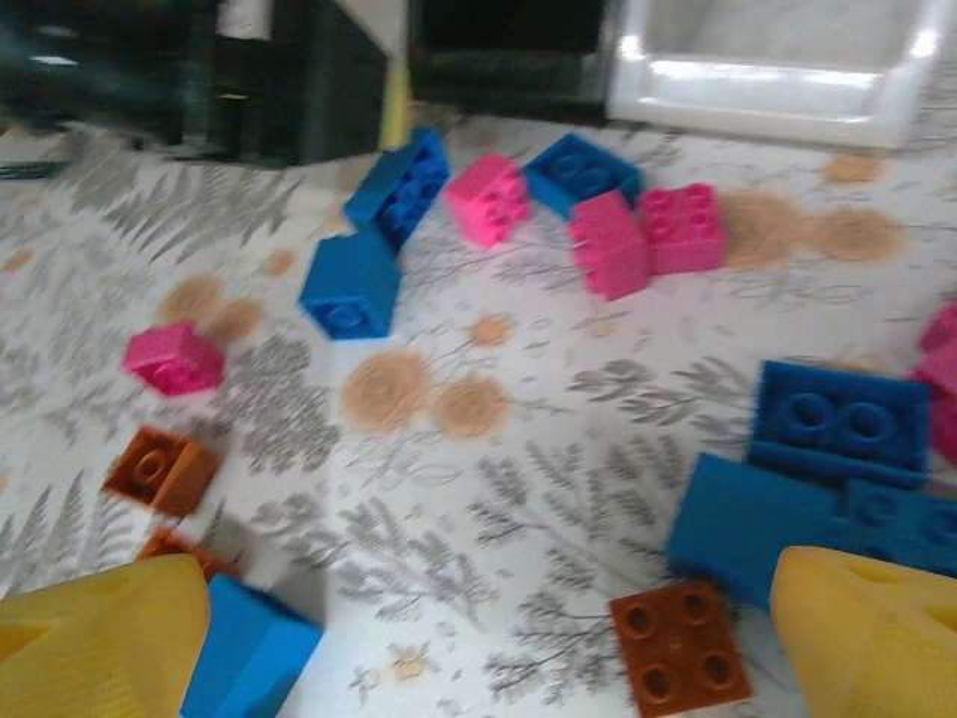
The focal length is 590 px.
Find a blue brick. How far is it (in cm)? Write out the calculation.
Position in the image: (573, 171)
Edge pixels: (563, 215), (602, 148)
Size in pixels = sqrt((602 - 563)^2 + (215 - 148)^2) = 78 px
Actual size: about 3.7 cm
Distance from the camera = focal length * actual size / size in pixels = 590 * 3.7 / 78 = 28.0 cm
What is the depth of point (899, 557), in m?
0.158
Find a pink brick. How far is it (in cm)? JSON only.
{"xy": [174, 359], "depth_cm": 26.7}
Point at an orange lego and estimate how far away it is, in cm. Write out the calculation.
Position in the image: (682, 661)
Edge pixels: (626, 663), (732, 635)
Size in pixels = sqrt((732 - 626)^2 + (663 - 635)^2) = 110 px
Actual size: about 3.0 cm
Distance from the camera = focal length * actual size / size in pixels = 590 * 3.0 / 110 = 16.1 cm
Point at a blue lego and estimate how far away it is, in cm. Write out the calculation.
Position in the image: (394, 198)
Edge pixels: (376, 164), (432, 204)
Size in pixels = sqrt((432 - 376)^2 + (204 - 164)^2) = 69 px
Actual size: about 3.6 cm
Distance from the camera = focal length * actual size / size in pixels = 590 * 3.6 / 69 = 30.8 cm
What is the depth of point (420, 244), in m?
0.303
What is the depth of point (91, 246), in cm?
38.6
